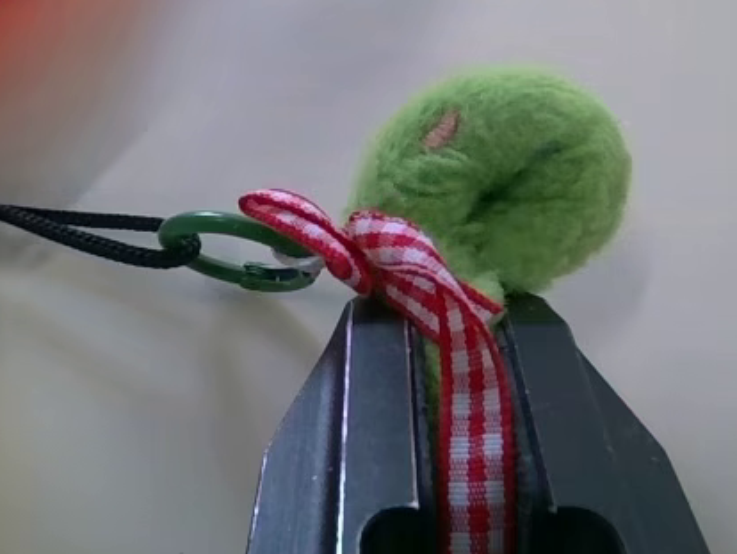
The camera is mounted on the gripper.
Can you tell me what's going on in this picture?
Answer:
A dark two-jawed gripper is holding a fuzzy green plush item with a red and white checked ribbon tied around it, and a green ring with a black cord sits to its left.
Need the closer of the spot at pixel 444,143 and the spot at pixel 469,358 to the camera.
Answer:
The spot at pixel 469,358.
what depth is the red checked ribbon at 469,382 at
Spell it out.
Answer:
Seven centimetres.
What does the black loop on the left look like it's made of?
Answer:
It looks like braided cord.
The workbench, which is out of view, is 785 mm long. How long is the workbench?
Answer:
The workbench is 785 mm long.
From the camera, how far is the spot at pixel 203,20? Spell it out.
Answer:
Fifteen centimetres.
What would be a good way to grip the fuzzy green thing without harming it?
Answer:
Gently, with a light squeeze.
